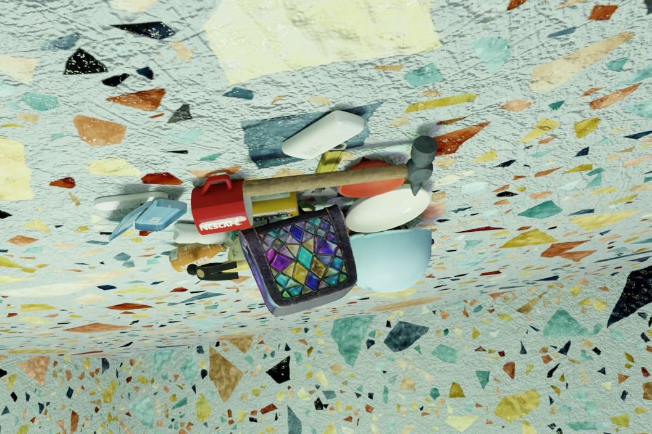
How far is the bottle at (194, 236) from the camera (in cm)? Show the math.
Edges: (173, 232), (231, 235)
Actual size across the view ≈ 12.7 cm
Size in pixels = √((231 − 173)² + (235 − 232)²) = 58 px
Focal length ≈ 570 px
Depth = focal length × actual size ÷ size in pixels = 570 × 12.7 ÷ 58 = 124.8 cm
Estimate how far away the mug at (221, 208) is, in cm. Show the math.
Edges: (190, 204), (251, 204)
Actual size across the view ≈ 11.0 cm
Size in pixels = 251 − 190 = 61 px
Depth = focal length × actual size ÷ size in pixels = 570 × 11.0 ÷ 61 = 102.8 cm
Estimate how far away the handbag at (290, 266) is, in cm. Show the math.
Edges: (253, 276), (351, 248)
Actual size across the view ≈ 20.6 cm
Size in pixels = √((351 − 253)² + (276 − 248)²) = 102 px
Depth = focal length × actual size ÷ size in pixels = 570 × 20.6 ÷ 102 = 115.1 cm
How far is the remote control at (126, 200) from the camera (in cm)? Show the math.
Edges: (94, 205), (168, 196)
Actual size across the view ≈ 14.0 cm
Size in pixels = √((168 − 94)² + (205 − 196)²) = 75 px
Depth = focal length × actual size ÷ size in pixels = 570 × 14.0 ÷ 75 = 106.4 cm
